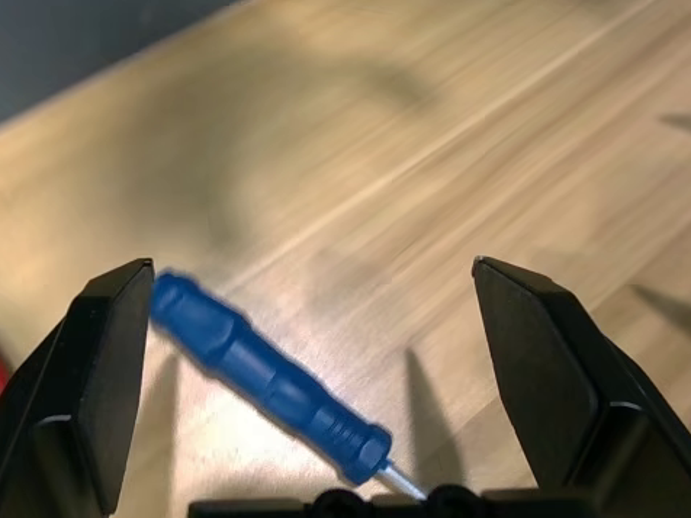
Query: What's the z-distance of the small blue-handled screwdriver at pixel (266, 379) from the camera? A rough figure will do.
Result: Approximately 0.17 m.
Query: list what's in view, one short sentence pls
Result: There's a screwdriver on a wood-grain surface, black gripper fingers, a dark area at the top left and a bit of something red at the left edge.
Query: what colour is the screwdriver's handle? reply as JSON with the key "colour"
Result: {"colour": "blue"}
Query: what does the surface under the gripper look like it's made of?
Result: It looks like wood, or a wood-effect laminate.
